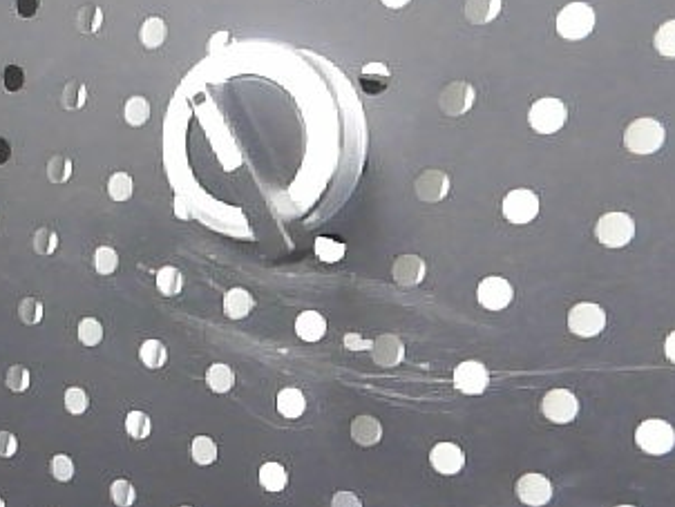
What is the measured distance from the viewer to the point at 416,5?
215mm

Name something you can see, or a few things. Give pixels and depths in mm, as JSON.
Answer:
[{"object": "switch", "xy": [262, 144], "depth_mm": 213}]

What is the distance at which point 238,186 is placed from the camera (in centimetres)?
20.8

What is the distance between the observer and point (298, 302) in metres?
0.227

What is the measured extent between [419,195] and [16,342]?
9.8cm

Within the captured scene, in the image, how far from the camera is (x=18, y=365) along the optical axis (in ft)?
0.809

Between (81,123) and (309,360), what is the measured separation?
7.2 cm

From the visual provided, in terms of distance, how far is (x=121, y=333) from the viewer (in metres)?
0.239

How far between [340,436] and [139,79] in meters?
0.086

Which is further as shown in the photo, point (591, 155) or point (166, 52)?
point (166, 52)

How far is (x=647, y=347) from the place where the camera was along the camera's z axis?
0.205 m

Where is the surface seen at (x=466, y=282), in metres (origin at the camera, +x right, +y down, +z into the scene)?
(0.024, 0.006, 0.215)

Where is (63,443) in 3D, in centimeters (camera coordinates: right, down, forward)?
(-6.2, 4.3, 24.4)

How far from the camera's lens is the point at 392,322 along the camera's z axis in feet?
0.724

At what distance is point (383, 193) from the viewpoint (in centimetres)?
21.9

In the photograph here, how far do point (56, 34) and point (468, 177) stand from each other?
0.095 meters

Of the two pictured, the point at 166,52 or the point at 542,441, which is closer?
the point at 542,441
